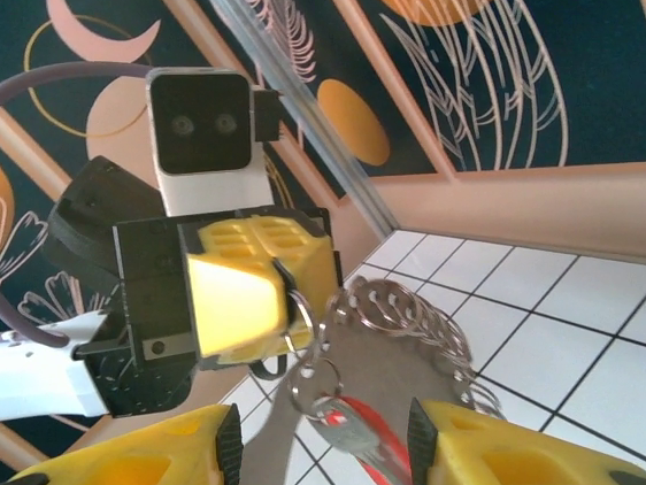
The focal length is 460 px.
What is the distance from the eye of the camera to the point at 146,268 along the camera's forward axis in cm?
19.1

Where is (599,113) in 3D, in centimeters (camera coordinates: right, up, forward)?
(26.6, 12.4, 44.3)

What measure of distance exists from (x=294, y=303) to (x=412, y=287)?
613mm

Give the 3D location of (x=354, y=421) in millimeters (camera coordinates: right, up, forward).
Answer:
(8, -47, 118)

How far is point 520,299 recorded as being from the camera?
1.840ft

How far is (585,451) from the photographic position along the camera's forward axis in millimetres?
68

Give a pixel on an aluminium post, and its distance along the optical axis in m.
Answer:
(291, 105), 0.860 m

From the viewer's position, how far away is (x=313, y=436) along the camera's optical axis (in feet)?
1.939

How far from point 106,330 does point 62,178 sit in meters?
0.528

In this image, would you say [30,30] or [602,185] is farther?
[30,30]

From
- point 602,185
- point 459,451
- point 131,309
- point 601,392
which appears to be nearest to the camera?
point 459,451

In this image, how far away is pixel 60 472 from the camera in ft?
0.204

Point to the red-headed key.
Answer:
[378,449]

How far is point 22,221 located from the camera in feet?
2.310

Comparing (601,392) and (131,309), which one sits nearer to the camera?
(131,309)

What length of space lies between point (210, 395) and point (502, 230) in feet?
1.944

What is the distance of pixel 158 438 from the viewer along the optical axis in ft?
0.237

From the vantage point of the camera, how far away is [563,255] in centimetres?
57.5

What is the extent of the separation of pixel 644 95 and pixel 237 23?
0.637 meters
